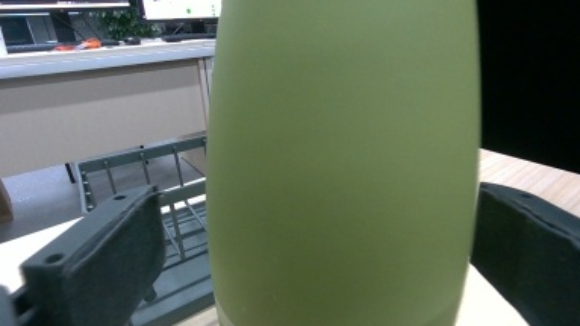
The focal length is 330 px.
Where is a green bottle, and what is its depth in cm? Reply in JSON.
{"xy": [346, 132], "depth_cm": 5.4}
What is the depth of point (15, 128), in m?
1.199
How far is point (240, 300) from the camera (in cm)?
7.3
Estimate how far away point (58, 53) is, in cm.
121.6
